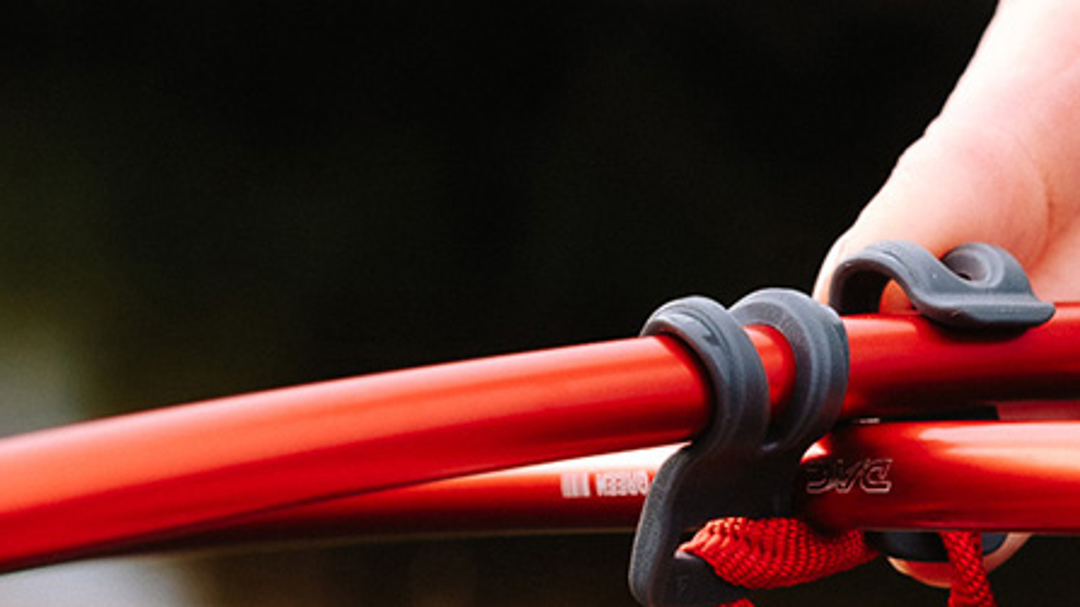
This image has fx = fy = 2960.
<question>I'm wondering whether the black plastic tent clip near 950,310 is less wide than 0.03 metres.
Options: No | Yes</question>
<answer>Yes</answer>
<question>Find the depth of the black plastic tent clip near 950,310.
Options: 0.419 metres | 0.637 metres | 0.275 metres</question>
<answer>0.275 metres</answer>
